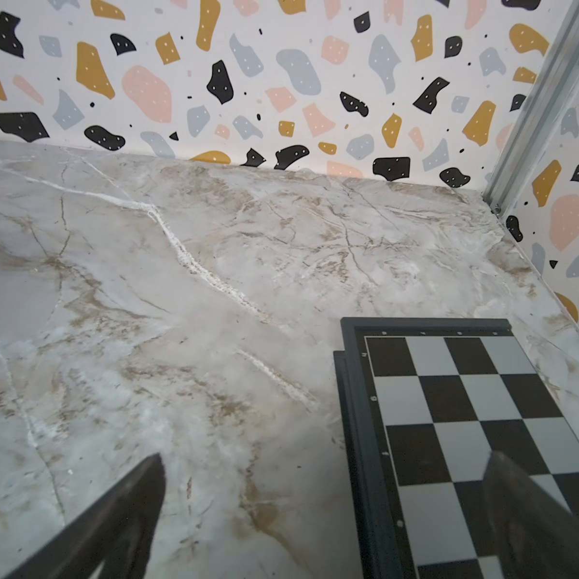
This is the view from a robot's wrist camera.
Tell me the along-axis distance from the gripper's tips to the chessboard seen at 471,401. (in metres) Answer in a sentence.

The chessboard seen at 471,401 lies ahead of the gripper tips, along the gripper axis, by 0.078 metres.

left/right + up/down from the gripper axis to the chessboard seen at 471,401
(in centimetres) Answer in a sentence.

The sideways and vertical offset from the gripper's axis to the chessboard seen at 471,401 is 8.6 centimetres to the right and 5.4 centimetres down.

